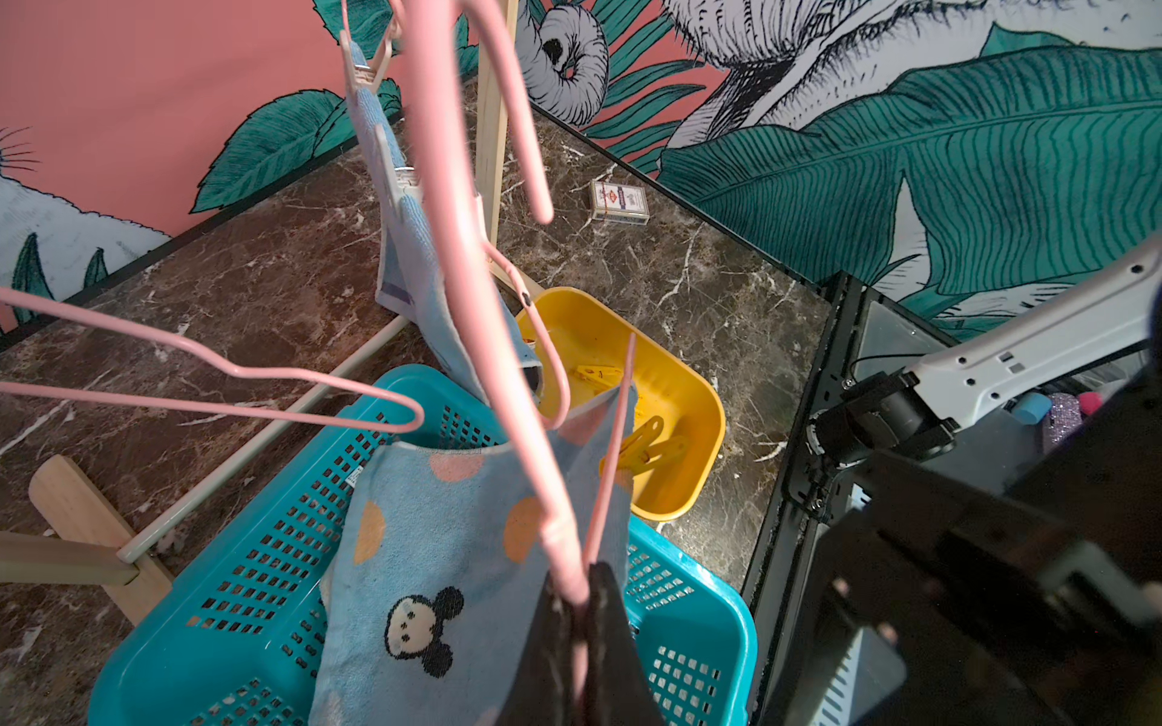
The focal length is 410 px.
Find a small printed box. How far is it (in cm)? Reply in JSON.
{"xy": [619, 202], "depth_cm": 61.5}
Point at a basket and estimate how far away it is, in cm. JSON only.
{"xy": [215, 661], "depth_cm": 27.9}
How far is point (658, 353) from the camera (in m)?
0.455
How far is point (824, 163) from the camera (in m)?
0.598
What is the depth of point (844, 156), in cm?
58.0
